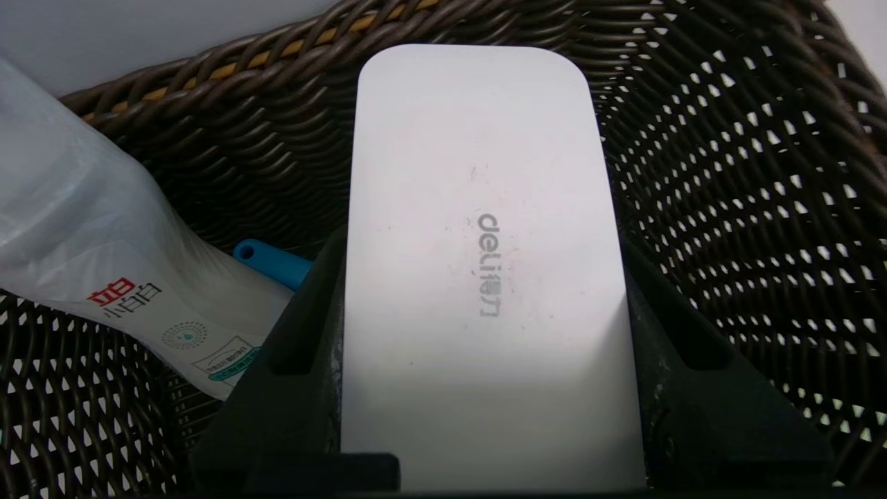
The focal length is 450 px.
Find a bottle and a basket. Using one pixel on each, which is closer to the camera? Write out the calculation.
Bottle: at (106, 258), depth ≈ 10.6 cm
Basket: at (740, 102), depth ≈ 14.6 cm
Comparison: 10.6 < 14.6
Closer: bottle
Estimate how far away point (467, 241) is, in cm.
10.2
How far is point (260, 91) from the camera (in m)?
0.130
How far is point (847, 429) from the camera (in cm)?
13.8
